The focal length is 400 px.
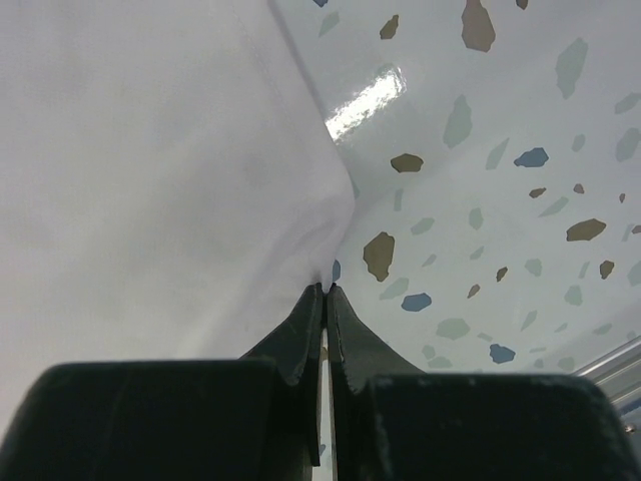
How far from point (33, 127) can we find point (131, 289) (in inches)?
2.90

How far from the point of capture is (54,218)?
0.509 ft

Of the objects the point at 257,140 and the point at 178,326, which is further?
the point at 178,326

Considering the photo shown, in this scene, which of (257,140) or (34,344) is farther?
(34,344)

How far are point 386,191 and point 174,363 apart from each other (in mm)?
147

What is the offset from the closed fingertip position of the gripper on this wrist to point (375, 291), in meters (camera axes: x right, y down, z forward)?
(0.025, 0.004, 0.048)

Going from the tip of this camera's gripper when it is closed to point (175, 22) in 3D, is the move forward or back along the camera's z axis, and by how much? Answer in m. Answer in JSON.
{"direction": "back", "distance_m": 0.020}

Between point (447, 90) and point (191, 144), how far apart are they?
101mm

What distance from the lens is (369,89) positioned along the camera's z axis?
0.150 m

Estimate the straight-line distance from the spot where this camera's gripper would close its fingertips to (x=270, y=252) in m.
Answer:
0.040

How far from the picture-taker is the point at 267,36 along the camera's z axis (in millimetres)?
136

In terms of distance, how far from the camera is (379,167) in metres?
0.166

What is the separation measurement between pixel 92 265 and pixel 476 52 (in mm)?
178

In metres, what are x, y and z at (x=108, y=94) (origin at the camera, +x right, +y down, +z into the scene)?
(-0.077, -0.053, 0.137)

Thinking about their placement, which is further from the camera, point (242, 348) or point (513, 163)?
point (242, 348)

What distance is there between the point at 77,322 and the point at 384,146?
0.521 feet

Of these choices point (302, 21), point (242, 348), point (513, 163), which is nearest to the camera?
point (302, 21)

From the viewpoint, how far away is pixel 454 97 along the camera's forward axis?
15.6 cm

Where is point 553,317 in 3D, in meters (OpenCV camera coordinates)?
(0.130, 0.041, 0.227)

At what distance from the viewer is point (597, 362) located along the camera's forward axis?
253 mm

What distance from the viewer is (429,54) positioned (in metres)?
0.147

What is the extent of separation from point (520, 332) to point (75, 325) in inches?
9.23

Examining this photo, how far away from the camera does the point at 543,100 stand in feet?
0.532

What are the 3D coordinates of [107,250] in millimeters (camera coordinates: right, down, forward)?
(-93, 1, 165)

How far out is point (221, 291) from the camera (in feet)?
0.602

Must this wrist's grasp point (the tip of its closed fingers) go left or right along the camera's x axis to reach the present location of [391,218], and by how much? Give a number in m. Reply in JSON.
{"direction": "right", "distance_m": 0.030}

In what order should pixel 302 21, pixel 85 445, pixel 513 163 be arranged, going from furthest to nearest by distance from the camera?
pixel 513 163 > pixel 302 21 > pixel 85 445
